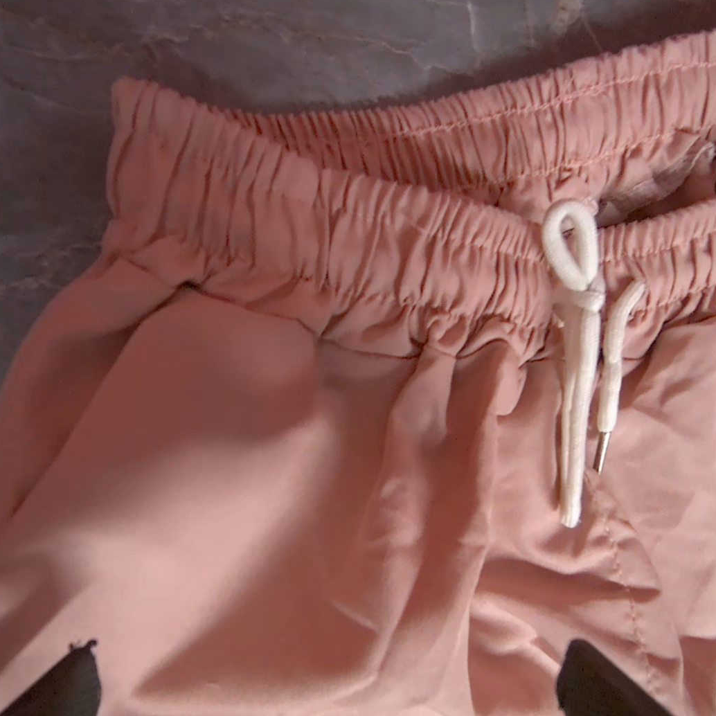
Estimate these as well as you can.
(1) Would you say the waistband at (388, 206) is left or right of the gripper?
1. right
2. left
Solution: 1. right
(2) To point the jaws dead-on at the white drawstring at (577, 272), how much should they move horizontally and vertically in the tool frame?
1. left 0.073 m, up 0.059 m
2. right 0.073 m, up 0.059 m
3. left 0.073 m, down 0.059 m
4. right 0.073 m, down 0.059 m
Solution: 2. right 0.073 m, up 0.059 m
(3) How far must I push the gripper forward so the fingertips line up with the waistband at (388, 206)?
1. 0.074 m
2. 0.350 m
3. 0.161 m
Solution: 1. 0.074 m
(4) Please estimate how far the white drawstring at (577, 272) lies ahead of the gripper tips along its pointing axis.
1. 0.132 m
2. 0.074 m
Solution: 2. 0.074 m
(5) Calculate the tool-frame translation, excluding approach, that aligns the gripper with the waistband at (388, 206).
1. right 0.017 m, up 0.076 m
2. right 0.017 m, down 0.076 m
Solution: 1. right 0.017 m, up 0.076 m
